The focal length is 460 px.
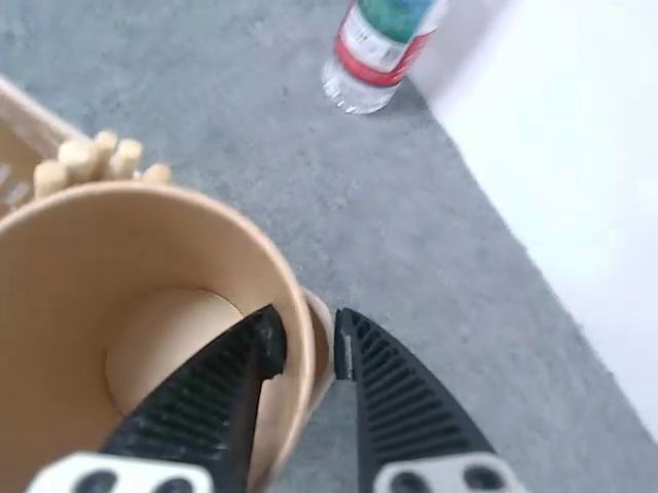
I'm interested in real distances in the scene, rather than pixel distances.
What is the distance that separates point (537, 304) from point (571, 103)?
0.163m

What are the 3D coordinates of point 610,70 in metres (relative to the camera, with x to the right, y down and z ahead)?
(0.171, -0.112, 0.293)

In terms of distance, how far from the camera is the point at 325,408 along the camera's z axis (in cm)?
29.4

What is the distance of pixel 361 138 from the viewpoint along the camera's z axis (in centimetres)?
39.9

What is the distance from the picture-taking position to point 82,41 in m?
0.346

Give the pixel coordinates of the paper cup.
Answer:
[135,289]

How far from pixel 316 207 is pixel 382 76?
0.357ft

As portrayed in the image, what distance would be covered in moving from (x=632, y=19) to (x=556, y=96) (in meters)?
0.064

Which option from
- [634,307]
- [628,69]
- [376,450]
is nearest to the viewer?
[376,450]

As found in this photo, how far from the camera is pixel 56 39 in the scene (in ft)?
1.113

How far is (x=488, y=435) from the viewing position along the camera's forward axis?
0.325 m

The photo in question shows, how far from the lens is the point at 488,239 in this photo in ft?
1.318

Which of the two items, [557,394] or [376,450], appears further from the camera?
[557,394]

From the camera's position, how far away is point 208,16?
397 millimetres

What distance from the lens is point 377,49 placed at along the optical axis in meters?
0.320

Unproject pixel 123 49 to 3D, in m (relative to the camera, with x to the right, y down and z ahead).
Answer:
(-0.164, -0.151, 0.355)

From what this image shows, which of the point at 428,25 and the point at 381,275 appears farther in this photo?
the point at 381,275

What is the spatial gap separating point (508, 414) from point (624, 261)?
0.138m
